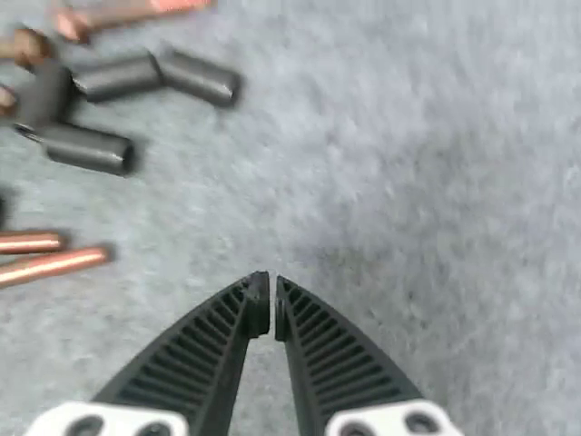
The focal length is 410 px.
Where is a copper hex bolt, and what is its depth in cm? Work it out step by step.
Pixel: (29, 49)
Edges: (18, 65), (33, 30)
Size in the image = sqrt((33 - 18)^2 + (65 - 30)^2) = 38 px
Actual size: about 1.9 cm
Distance from the camera = focal length * actual size / size in the image = 410 * 1.9 / 38 = 20.5 cm
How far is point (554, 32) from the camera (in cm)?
22.1
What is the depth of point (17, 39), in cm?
19.0
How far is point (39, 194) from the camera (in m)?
0.18
